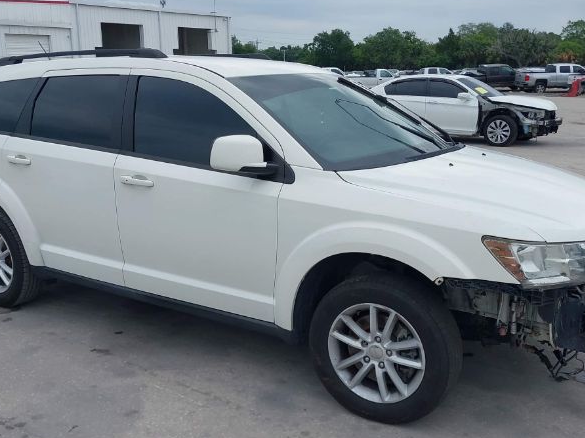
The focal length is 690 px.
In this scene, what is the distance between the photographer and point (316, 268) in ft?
12.1

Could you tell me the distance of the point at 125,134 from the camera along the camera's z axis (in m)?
4.39

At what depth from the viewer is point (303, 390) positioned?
4000 mm

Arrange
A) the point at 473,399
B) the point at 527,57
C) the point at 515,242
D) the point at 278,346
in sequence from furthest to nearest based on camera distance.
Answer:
the point at 527,57, the point at 278,346, the point at 473,399, the point at 515,242

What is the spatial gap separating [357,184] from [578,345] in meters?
1.32

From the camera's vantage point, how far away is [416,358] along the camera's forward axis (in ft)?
11.5

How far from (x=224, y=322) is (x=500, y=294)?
1.62 meters

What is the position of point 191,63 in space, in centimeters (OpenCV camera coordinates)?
(-63, -96, 430)

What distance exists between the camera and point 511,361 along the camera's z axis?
4411 millimetres

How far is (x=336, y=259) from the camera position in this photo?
3669 mm

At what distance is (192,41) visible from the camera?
55.3 metres

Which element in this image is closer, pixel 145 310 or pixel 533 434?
pixel 533 434

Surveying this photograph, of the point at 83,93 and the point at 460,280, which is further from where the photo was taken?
the point at 83,93

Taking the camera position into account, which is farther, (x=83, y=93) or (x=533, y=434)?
(x=83, y=93)

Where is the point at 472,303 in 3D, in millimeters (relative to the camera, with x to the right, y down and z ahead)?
(878, 413, 3384)

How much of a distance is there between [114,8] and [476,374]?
46.4 meters

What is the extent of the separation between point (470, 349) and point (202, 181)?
6.80ft

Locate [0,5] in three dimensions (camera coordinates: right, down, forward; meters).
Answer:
(-18.14, -13.25, 43.04)

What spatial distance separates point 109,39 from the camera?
2055 inches

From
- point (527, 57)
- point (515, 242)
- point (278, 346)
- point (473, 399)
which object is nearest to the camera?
point (515, 242)

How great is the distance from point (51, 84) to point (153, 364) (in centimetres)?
212

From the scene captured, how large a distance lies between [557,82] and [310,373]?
41440 millimetres

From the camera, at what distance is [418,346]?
3422 millimetres
